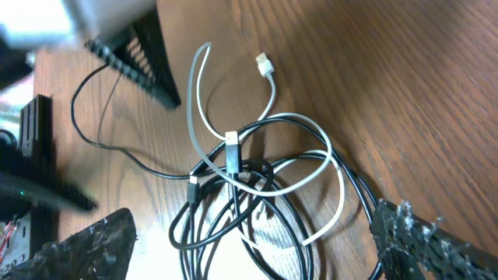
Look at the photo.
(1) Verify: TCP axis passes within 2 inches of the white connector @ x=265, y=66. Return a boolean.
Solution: true
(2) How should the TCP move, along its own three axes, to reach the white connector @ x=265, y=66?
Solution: right by 0.7 inches, up by 1.2 inches, forward by 8.0 inches
